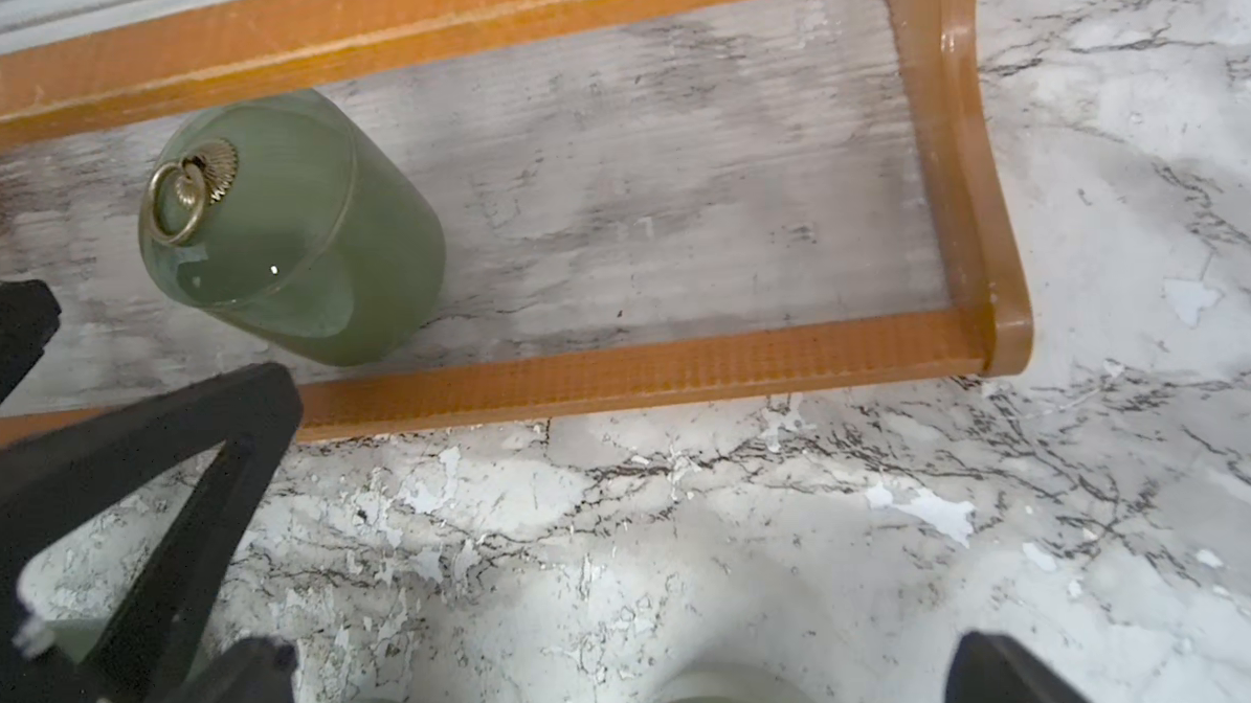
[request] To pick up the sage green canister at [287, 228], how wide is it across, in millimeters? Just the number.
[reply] 68
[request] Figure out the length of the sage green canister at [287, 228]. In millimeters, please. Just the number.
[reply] 96
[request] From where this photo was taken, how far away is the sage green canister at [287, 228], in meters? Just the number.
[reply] 0.203
